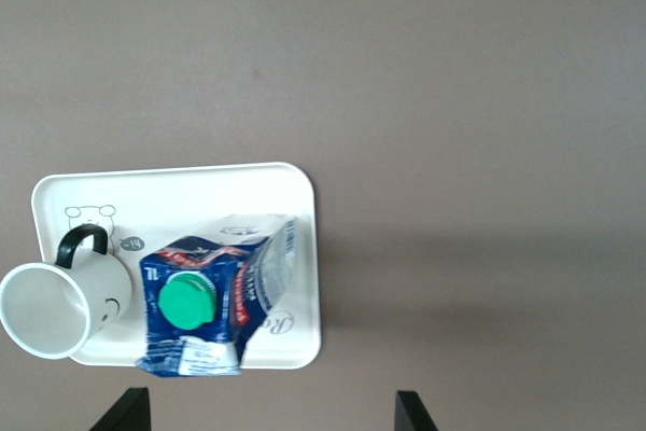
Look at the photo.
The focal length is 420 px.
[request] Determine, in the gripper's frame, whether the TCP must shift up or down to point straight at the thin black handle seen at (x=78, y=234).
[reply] up
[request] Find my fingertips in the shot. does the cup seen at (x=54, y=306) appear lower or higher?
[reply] higher
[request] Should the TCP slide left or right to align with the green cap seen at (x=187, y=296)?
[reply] left
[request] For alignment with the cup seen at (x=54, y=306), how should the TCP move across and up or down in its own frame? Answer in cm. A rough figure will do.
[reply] 25 centimetres left, 3 centimetres down
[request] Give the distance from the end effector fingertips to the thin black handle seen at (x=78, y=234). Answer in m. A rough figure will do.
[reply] around 0.31 metres
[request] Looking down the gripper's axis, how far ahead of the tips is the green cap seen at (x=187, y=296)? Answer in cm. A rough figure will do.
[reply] around 7 centimetres
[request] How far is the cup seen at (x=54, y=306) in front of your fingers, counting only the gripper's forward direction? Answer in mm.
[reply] around 273 millimetres
